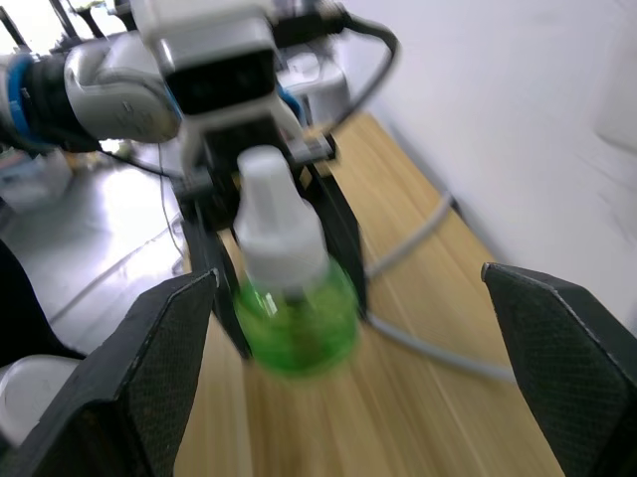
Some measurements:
### please estimate depth for pixel (x=259, y=397)
Answer in cm. No need to be exact. Leave out the unit.
30

### Quick one: pixel (x=521, y=88) nearer the lens than pixel (x=223, y=200)? Reply YES or NO.
NO

### Distance from pixel (x=543, y=130) to pixel (x=521, y=88) in cm? No need to be exact. Leave out the unit.
4

### Which is more close to camera, pixel (x=208, y=28) or pixel (x=465, y=311)?
pixel (x=208, y=28)

